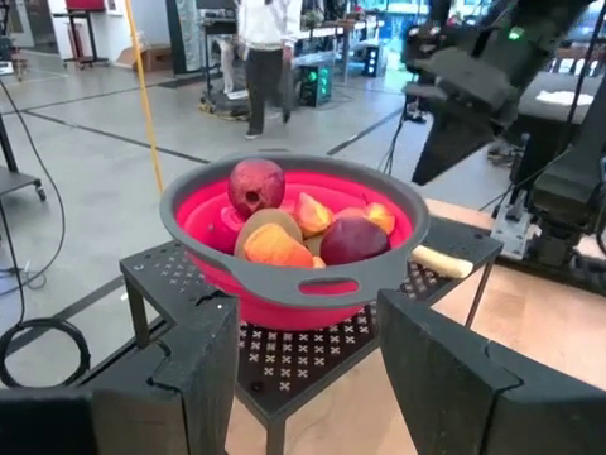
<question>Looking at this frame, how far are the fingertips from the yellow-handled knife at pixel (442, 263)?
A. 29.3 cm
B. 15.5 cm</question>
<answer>A</answer>
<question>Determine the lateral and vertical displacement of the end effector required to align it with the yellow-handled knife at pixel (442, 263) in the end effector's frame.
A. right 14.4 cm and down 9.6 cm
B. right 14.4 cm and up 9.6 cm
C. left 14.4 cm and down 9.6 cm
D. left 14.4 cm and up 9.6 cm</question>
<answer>A</answer>
